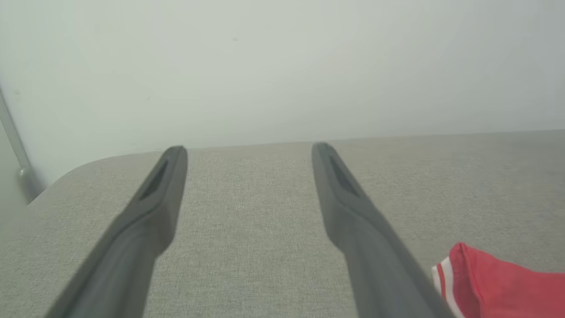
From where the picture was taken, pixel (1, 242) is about 36.8 cm away.
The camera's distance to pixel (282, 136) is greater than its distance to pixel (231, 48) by 9.9 cm.
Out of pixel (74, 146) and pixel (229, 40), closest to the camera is pixel (229, 40).
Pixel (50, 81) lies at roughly 66.9 cm from the camera.
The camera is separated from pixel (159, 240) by 8.2 cm.
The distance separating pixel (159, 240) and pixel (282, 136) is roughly 67.0 cm.
